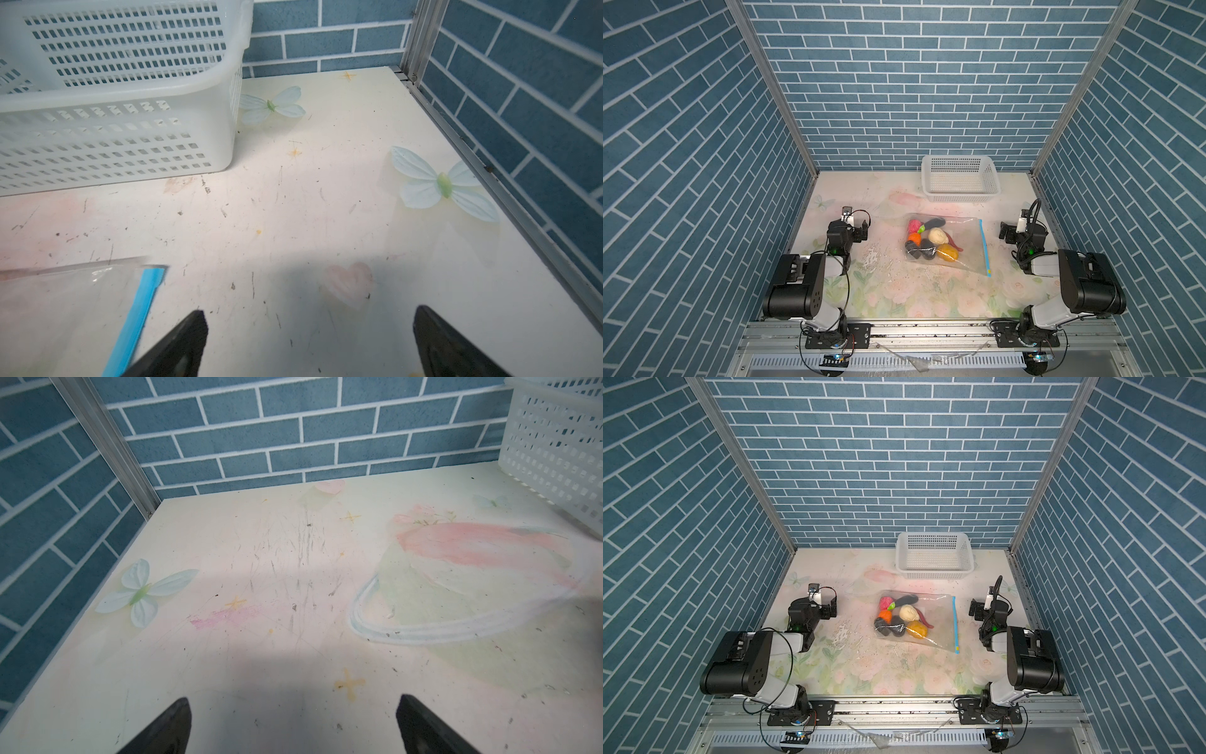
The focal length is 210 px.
Sideways adjustment for the zipper seen at (144, 309)?
A: 12 cm to the right B: 12 cm to the left

B

The zipper seen at (144, 309) — depth?
A: 15 cm B: 7 cm C: 4 cm D: 31 cm

A

